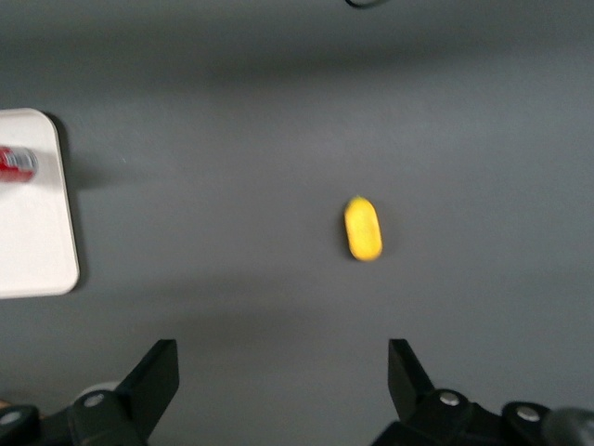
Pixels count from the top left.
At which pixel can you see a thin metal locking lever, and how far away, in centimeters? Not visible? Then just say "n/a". n/a
